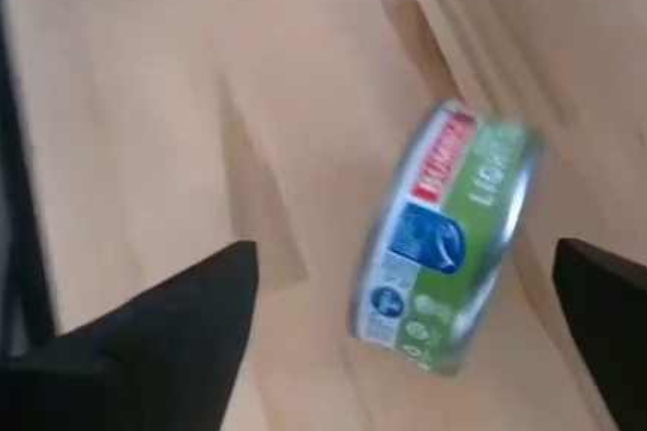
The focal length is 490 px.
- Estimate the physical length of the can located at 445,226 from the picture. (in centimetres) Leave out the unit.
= 7.0
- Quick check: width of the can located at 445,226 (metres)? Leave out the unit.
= 0.033
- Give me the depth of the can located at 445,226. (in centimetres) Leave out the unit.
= 12.3
